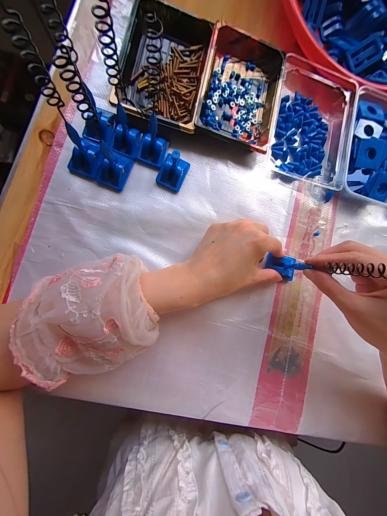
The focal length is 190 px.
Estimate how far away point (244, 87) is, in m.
0.252
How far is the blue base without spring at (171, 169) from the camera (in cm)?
24.7
